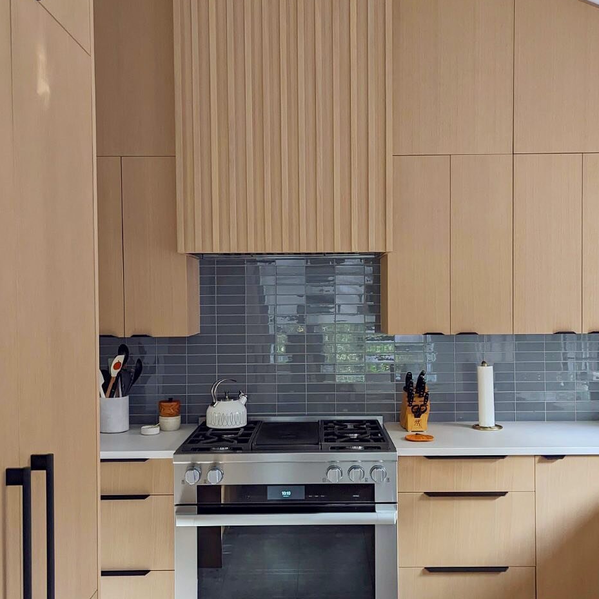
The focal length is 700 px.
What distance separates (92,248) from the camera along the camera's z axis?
1.54 m

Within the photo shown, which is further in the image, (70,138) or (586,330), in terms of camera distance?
(586,330)

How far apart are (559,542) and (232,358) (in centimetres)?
166

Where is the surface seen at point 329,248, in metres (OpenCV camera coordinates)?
(0.13, -0.22, 3.02)

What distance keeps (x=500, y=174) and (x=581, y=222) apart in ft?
1.33

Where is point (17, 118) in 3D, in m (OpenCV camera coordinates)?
(-0.45, -0.29, 1.16)

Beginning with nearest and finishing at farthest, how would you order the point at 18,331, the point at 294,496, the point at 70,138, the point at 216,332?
the point at 18,331 → the point at 70,138 → the point at 294,496 → the point at 216,332

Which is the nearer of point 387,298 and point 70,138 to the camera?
point 70,138

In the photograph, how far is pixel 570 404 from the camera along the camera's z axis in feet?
11.0

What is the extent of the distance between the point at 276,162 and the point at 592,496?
188 cm

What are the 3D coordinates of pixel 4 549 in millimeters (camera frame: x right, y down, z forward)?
(-440, 373, 1058)

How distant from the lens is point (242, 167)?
3012 millimetres

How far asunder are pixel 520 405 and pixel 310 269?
1.21m

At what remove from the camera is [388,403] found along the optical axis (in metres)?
3.39

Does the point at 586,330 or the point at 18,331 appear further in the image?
the point at 586,330

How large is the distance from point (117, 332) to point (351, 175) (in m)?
1.20

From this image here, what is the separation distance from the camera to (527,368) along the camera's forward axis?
3.36 meters

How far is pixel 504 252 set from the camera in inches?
119

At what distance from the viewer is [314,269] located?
11.2 ft

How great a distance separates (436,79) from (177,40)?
111 centimetres

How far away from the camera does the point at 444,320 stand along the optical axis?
3041mm

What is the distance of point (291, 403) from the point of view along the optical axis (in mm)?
3411

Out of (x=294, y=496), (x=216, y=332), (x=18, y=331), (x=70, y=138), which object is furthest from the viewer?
(x=216, y=332)
